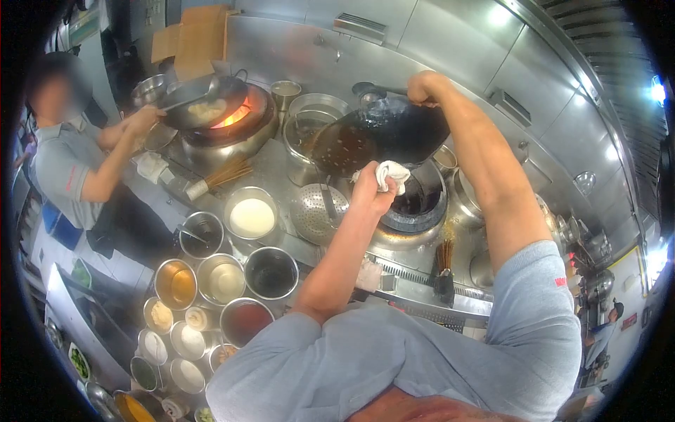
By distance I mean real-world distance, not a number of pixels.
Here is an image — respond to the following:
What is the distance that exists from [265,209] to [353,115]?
0.483 metres

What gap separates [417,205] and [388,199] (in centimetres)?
66.5

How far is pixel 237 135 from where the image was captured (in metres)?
0.825

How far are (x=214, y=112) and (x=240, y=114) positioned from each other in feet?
0.742

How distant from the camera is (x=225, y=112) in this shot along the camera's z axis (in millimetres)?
815

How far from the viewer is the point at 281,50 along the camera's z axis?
1000 millimetres

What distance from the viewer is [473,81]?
2.885 feet

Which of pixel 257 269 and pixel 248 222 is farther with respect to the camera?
pixel 248 222

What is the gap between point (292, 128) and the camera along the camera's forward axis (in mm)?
747

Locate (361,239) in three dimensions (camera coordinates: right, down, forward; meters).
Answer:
(0.030, 0.087, 0.375)

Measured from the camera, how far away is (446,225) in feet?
3.166

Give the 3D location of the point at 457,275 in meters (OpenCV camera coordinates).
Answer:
(0.532, 0.401, 0.861)

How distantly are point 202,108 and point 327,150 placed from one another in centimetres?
64.8

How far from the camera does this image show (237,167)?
2.664ft

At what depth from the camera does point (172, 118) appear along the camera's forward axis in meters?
0.720

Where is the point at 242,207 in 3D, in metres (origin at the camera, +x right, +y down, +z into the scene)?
(-0.371, 0.061, 0.719)

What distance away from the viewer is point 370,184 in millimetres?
387

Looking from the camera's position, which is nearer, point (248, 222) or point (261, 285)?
point (261, 285)

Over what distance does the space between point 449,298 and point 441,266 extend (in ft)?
0.490

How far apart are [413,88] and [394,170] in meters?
0.164
